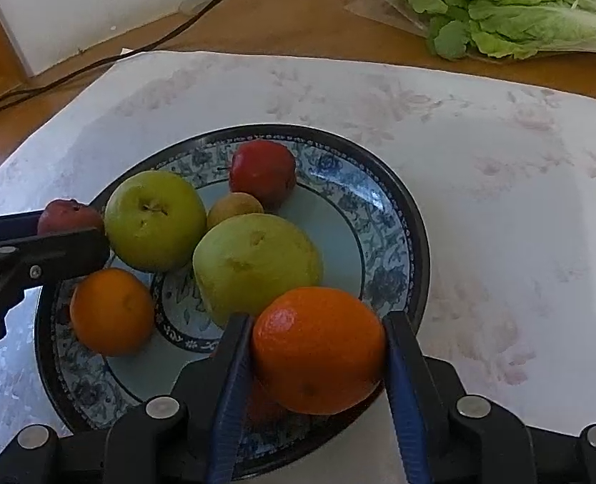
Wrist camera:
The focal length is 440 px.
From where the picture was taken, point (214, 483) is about 7 cm away.
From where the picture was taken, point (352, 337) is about 10 cm away.
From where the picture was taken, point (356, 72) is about 29 cm away.
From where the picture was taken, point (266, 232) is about 15 cm away.
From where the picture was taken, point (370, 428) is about 14 cm away.
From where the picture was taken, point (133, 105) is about 32 cm away.
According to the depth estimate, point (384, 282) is 17 cm from the camera.
